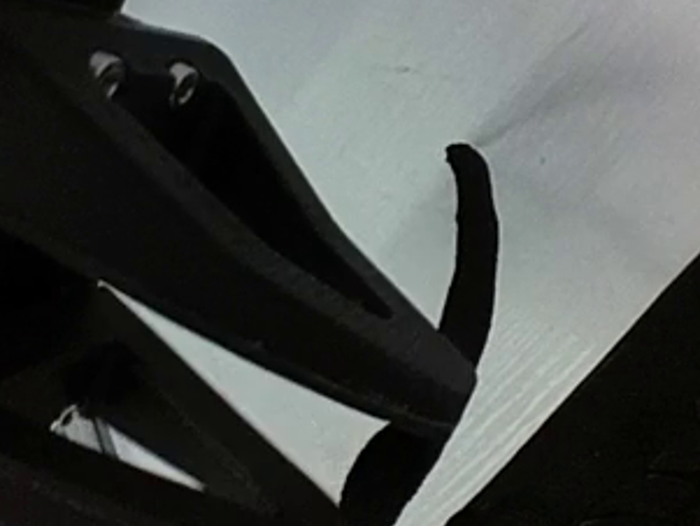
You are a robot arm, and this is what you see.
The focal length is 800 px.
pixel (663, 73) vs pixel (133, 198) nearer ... Pixel (133, 198).
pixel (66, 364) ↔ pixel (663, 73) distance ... 17.1 cm.
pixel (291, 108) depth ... 30.9 cm.
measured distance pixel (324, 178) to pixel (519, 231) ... 8.6 cm.
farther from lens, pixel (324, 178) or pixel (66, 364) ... Pixel (324, 178).
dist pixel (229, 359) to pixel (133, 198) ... 22.6 cm.
